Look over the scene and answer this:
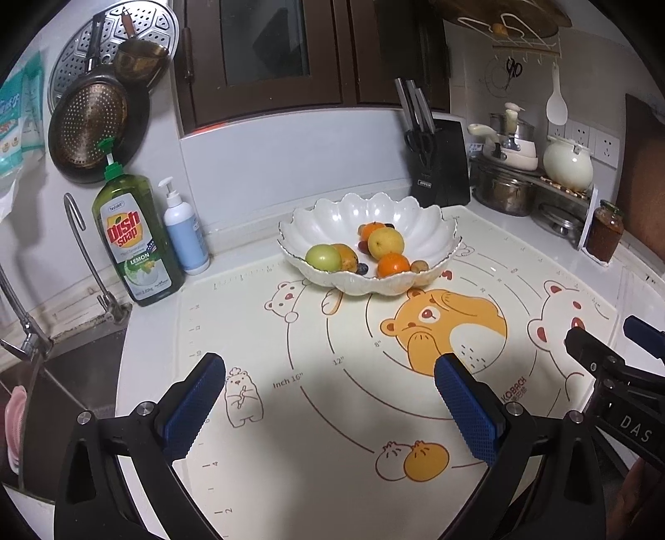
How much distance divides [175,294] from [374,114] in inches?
22.09

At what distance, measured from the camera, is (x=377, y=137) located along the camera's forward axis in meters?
0.524

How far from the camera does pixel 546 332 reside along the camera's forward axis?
0.254 metres

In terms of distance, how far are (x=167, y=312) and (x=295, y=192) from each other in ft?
1.144

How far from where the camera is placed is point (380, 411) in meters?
0.219

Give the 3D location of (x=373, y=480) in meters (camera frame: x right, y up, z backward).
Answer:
(0.037, -0.165, -0.164)

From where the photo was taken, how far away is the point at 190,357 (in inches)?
11.14

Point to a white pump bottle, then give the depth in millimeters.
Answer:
(185, 233), 387 millimeters

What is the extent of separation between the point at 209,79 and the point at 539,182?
792 millimetres

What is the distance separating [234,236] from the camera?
0.496 meters

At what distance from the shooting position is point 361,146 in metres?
0.522

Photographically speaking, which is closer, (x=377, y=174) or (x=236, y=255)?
(x=236, y=255)

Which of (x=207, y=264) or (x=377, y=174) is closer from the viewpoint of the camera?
(x=207, y=264)

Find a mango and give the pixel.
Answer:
[348,254]

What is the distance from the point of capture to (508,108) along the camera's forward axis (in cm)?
44.8

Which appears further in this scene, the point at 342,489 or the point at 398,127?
the point at 398,127

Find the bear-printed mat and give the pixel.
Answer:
(315, 415)

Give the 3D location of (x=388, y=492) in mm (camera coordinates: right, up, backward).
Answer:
(49, -172, -153)

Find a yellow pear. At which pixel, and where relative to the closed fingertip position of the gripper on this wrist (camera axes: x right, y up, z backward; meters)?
[386,243], offset (0.083, 0.091, -0.231)

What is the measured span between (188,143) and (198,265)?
0.758ft

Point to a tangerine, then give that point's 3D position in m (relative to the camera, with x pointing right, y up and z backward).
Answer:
(392,264), at (0.085, 0.024, -0.339)

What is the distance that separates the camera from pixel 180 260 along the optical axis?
0.413m

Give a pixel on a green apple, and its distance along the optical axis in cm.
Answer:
(322, 256), 31.8 cm
